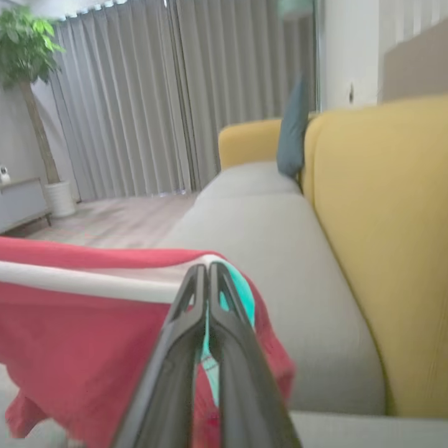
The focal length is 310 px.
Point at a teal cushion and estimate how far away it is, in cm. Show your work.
Location: (296, 111)
Edge pixels: (288, 176), (298, 81)
Size in the image = sqrt((298 - 288)^2 + (176 - 81)^2) = 96 px
Actual size ≈ 49.7 cm
Depth = focal length * actual size / size in the image = 310 * 49.7 / 96 = 160.5 cm
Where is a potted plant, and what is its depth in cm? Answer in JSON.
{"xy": [14, 47], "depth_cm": 275.7}
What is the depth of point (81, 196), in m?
4.170
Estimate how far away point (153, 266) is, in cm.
14.0
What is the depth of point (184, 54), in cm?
333.6
